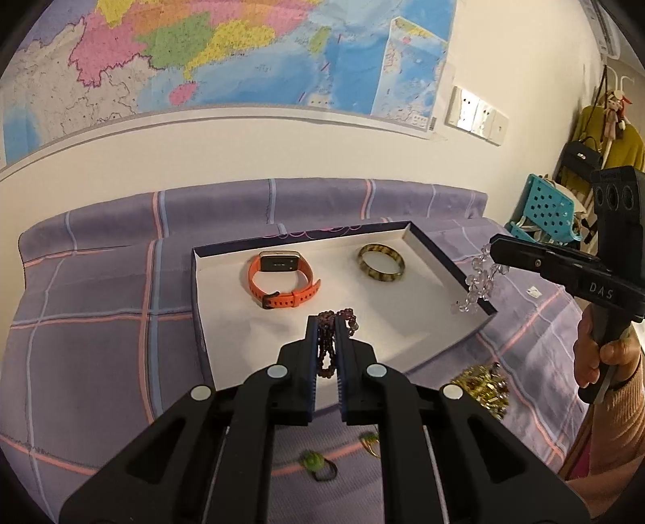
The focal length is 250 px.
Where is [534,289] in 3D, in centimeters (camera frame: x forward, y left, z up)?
(33.1, -38.7, -5.3)

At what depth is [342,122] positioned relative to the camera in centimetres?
33.3

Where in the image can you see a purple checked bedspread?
[100,314]

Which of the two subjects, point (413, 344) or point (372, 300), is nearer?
point (413, 344)

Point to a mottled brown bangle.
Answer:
[380,262]

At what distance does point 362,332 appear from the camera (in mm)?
226

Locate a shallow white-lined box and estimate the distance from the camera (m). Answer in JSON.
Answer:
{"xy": [226, 291], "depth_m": 0.233}

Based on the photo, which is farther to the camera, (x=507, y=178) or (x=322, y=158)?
(x=507, y=178)

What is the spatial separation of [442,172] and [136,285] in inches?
22.59

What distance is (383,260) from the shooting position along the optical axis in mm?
313

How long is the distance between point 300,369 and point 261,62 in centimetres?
33.3

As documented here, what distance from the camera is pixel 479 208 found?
581 millimetres

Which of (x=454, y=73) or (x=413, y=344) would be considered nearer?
(x=413, y=344)

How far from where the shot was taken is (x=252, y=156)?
1.041 ft

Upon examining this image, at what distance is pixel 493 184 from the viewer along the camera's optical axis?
0.578 metres

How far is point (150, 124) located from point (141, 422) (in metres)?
0.326

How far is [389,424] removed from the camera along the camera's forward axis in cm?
5.4

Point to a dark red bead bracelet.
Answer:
[328,338]

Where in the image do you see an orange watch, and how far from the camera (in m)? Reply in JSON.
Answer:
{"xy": [282, 282], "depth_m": 0.256}

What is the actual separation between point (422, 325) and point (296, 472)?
18.9 cm

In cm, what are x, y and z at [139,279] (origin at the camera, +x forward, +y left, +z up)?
(21.3, 19.9, -2.1)

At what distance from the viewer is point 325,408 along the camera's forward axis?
0.542 ft
